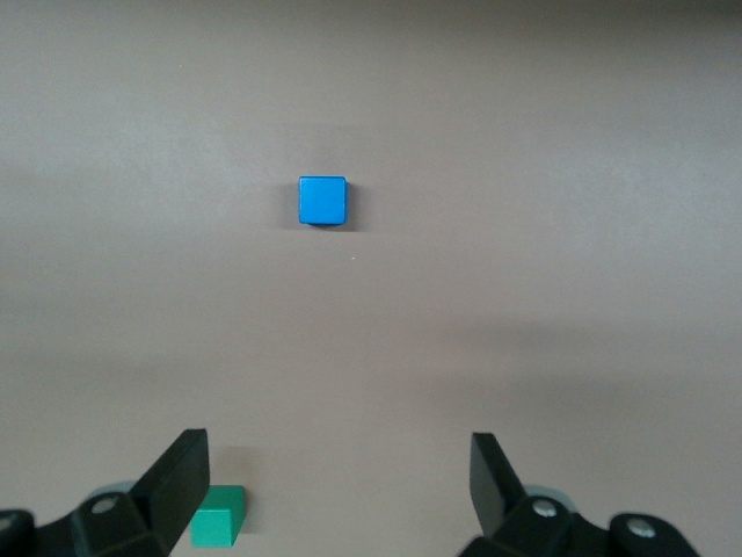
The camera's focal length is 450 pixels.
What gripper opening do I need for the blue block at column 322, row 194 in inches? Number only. 1.9
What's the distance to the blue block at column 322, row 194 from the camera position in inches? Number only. 18.7
